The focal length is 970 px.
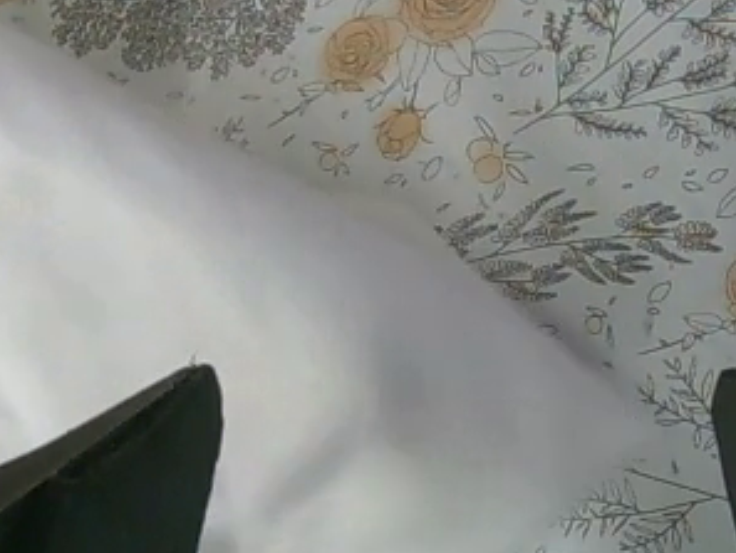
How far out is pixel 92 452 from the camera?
4.37 inches

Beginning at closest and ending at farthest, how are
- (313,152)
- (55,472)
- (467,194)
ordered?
(55,472) → (467,194) → (313,152)

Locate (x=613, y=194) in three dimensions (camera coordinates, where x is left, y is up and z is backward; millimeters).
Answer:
(-82, 27, -316)

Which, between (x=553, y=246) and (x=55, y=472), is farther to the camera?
(x=553, y=246)

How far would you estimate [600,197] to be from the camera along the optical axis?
31.8 centimetres

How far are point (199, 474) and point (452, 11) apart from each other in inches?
10.02

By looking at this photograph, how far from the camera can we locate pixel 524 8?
0.344 m

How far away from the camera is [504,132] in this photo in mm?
338

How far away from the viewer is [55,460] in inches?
4.28

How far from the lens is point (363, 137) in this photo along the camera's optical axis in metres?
0.363

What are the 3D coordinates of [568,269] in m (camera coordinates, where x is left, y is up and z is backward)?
(-0.067, 0.003, -0.318)

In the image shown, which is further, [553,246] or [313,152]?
[313,152]

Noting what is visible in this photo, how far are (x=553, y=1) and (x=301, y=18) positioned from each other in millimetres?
103

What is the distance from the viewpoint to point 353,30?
1.227ft

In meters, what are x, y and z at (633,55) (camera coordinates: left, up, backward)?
(-0.090, 0.075, -0.322)

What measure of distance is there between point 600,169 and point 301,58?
13.0cm

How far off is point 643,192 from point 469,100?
0.239 feet

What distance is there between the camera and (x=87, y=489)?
10.4 centimetres

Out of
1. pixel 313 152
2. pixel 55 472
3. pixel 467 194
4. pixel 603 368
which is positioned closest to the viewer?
pixel 55 472

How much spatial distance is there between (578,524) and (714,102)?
143mm

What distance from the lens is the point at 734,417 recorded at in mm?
137

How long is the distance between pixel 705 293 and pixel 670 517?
0.230 feet
